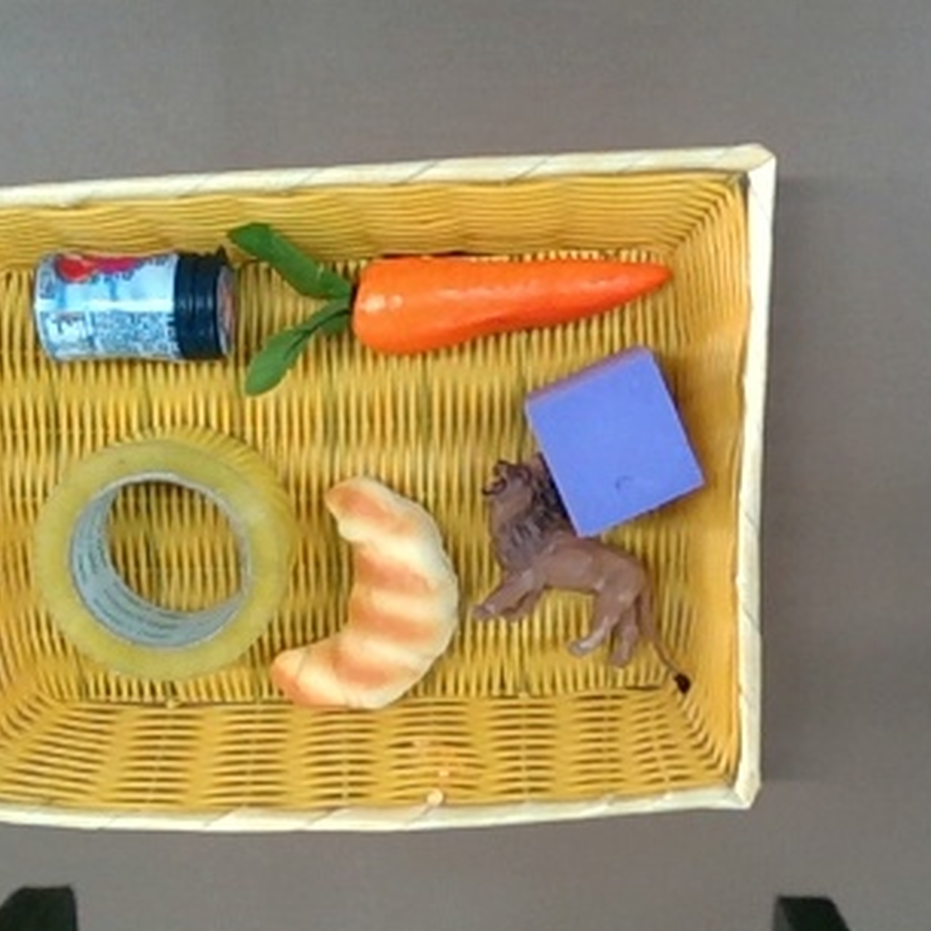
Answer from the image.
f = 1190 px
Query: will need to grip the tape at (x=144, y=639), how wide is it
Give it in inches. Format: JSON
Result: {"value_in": 4.5}
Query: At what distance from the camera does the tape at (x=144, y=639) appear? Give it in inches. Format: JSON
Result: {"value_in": 21.4}
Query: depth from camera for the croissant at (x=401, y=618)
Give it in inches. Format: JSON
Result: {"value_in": 21.5}
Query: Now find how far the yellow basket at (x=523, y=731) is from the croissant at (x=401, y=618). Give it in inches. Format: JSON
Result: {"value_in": 3.3}
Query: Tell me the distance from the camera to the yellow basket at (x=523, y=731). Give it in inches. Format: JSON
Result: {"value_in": 22.5}
